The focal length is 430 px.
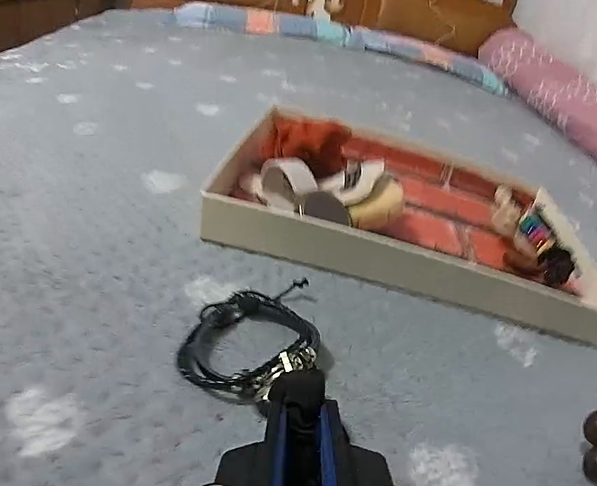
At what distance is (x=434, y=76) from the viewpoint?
4.257 ft

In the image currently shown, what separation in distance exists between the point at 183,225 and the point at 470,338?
0.210 metres

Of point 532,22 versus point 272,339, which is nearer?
point 272,339

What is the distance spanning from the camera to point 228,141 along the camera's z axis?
44.8cm

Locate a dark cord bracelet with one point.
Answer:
(247, 347)

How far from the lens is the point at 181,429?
0.168m

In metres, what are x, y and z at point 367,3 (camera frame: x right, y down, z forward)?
(0.299, -1.080, 1.703)

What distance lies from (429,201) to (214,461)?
0.331 m

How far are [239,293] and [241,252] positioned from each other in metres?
0.053

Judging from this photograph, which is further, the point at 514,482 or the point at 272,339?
the point at 272,339

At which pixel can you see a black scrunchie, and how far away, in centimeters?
(303, 424), 11.5 centimeters

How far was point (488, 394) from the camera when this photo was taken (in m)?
0.220

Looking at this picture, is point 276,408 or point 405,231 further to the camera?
point 405,231

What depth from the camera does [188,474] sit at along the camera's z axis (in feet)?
0.494

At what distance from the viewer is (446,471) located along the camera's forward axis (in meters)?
0.172

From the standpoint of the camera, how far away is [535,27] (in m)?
1.610

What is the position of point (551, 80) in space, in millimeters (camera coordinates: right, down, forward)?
(908, -630, 1308)

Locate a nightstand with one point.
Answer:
(31, 15)

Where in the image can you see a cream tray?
[373,256]

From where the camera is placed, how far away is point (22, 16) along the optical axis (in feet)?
4.518

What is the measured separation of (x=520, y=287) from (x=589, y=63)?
155.3 cm
